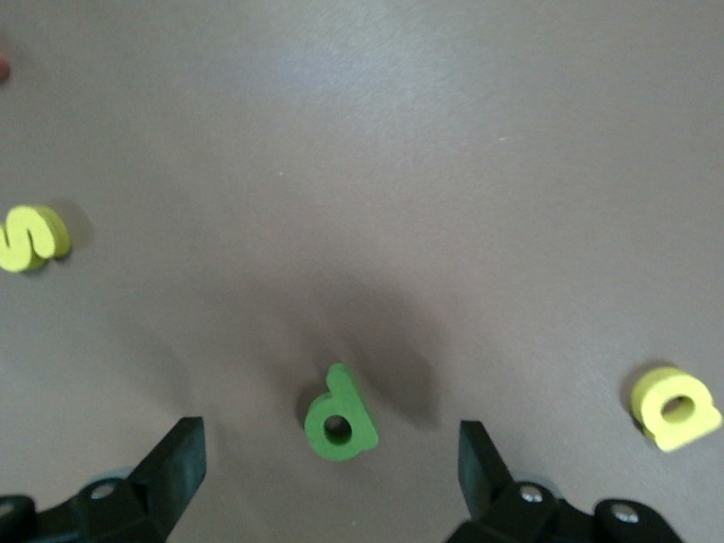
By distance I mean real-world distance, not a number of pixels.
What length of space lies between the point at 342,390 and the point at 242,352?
40mm

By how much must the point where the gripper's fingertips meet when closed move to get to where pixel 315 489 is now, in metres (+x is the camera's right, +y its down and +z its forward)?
(-0.008, 0.024, 0.005)

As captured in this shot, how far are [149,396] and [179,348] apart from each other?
23 millimetres

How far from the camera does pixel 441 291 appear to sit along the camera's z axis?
0.516ft

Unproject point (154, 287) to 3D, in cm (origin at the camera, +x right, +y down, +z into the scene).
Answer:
(-7.7, 0.5, 16.0)

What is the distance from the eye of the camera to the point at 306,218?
0.510ft

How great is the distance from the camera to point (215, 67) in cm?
15.0

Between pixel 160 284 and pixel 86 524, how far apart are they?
3.28 inches

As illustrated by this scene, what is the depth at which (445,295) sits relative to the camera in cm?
15.7

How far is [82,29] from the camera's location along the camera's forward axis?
14.9 cm

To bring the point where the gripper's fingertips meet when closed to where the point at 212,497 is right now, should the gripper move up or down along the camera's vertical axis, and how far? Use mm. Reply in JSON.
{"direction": "down", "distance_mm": 28}

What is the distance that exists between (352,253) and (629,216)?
9.8 centimetres

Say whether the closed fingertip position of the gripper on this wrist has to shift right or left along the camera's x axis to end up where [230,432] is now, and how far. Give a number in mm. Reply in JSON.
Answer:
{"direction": "left", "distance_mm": 41}

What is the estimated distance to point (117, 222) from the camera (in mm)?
157

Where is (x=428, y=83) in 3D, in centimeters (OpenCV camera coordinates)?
(2.2, -6.5, 14.9)

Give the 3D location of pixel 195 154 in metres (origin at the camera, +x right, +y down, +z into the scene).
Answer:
(-0.060, -0.042, 0.154)

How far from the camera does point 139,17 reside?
5.84 inches

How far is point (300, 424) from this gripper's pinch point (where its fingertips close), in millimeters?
14

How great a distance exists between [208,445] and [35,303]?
0.274ft

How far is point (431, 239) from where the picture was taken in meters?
0.155

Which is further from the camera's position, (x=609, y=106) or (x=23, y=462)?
(x=23, y=462)

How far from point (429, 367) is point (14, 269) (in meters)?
0.150

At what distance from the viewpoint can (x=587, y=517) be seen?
0.103 m
